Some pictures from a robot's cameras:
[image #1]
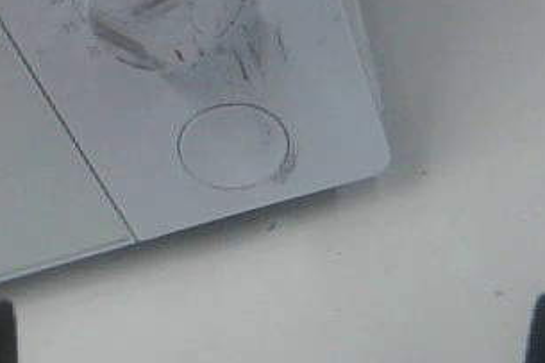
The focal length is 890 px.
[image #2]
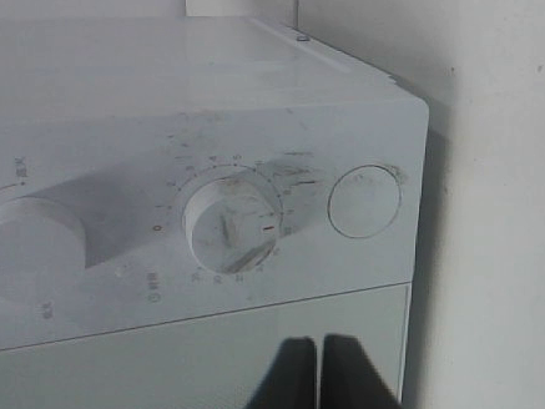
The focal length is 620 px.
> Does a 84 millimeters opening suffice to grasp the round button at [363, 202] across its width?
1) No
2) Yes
2) Yes
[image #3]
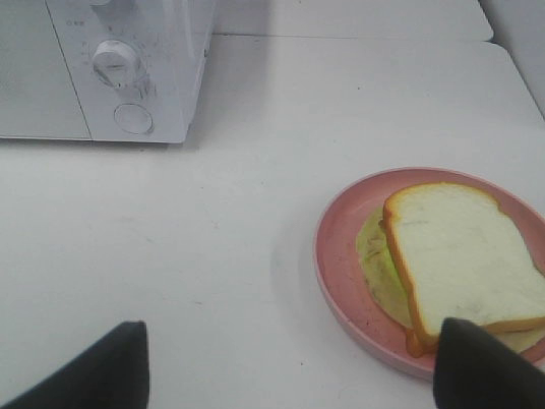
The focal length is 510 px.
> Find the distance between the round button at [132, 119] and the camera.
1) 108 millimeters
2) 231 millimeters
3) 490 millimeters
3) 490 millimeters
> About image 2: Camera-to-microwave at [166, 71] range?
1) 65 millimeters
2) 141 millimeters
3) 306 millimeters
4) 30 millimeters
3) 306 millimeters
